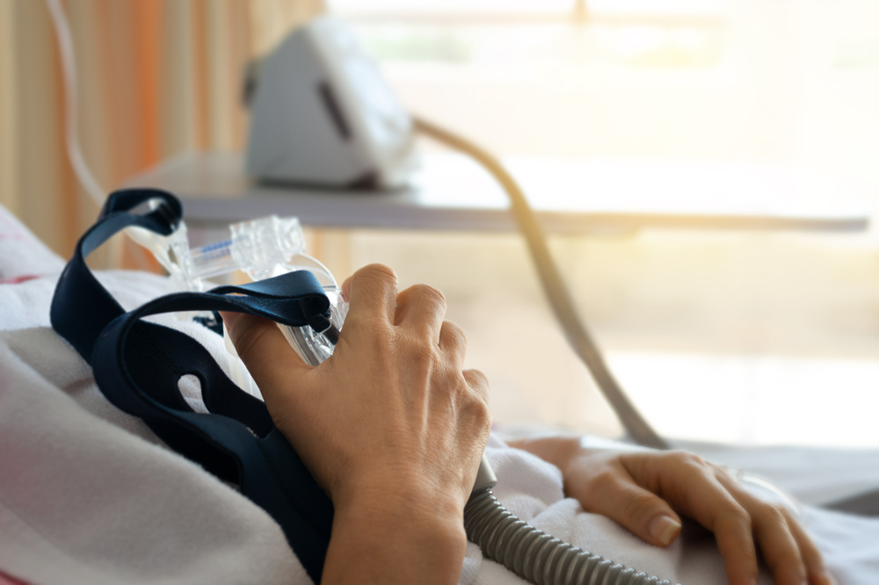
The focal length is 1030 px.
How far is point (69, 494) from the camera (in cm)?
38.9
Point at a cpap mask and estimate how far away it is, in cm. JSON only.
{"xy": [258, 264], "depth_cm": 54.3}
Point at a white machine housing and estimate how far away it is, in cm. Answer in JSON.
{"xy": [327, 114], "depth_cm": 97.8}
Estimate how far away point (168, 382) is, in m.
0.41
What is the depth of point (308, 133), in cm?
98.5
